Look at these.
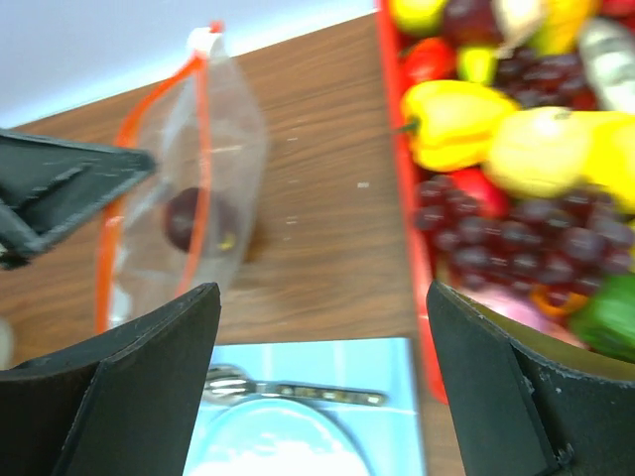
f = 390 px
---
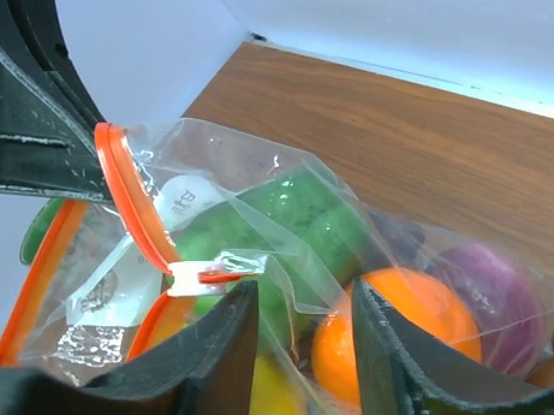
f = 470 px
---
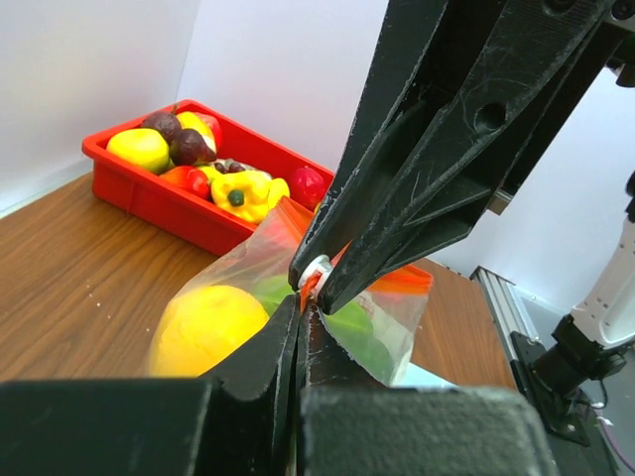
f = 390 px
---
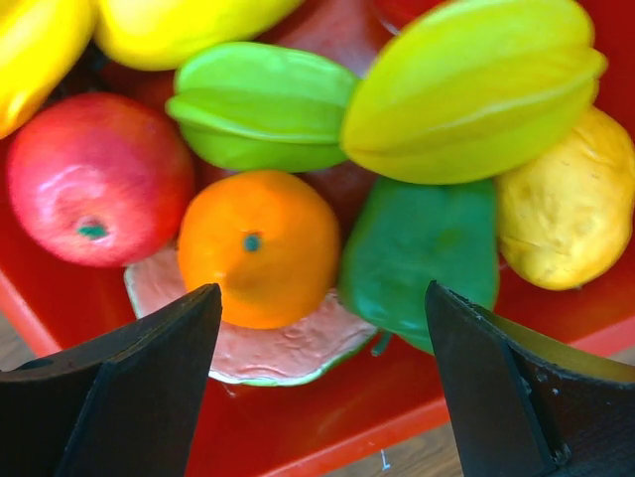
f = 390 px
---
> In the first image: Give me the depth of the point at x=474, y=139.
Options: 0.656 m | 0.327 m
0.327 m
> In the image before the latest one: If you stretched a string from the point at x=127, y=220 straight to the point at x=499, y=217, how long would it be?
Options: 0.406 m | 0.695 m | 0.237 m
0.695 m
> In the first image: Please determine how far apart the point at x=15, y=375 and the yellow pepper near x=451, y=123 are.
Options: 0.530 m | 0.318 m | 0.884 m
0.318 m
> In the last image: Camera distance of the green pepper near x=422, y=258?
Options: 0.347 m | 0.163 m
0.163 m
